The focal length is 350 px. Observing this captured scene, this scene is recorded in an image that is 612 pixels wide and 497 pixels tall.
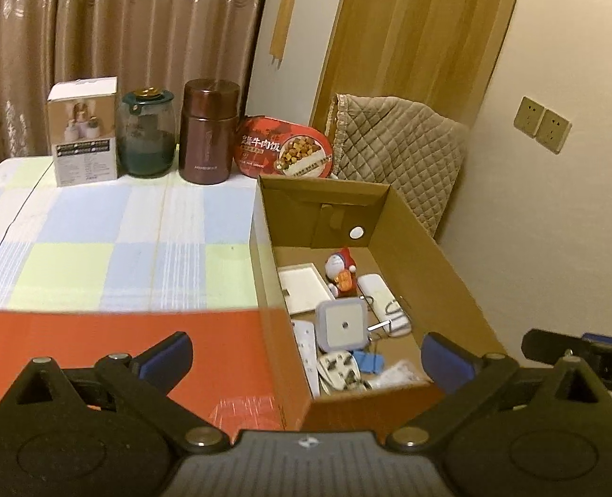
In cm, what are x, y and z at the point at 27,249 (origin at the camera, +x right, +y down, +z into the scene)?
(-44.2, 0.1, 43.1)

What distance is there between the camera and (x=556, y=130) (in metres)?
0.67

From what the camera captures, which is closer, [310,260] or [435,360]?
[435,360]

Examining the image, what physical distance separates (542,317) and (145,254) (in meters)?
0.89

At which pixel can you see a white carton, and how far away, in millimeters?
[83, 137], 532 millimeters

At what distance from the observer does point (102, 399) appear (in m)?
0.08

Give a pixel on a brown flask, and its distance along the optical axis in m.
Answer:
(208, 131), 0.612 m

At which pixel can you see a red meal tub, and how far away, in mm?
[284, 146], 691 mm

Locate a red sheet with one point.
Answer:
[96, 351]

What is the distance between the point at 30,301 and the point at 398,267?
1.764ft

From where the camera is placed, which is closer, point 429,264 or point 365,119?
point 429,264

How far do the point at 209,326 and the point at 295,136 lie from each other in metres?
0.42

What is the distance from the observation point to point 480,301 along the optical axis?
0.95m

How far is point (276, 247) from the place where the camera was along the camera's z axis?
568 mm

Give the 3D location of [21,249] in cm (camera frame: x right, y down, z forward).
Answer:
(-45.3, 0.1, 42.7)

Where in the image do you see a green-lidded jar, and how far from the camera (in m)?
(147, 137), 0.597 m

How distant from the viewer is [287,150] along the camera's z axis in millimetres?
693

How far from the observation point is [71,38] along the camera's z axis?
0.99 meters

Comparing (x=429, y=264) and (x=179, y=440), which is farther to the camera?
(x=429, y=264)

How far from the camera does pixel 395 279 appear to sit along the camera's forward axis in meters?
0.53

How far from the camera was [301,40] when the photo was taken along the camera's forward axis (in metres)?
0.83

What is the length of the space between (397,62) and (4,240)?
898 mm
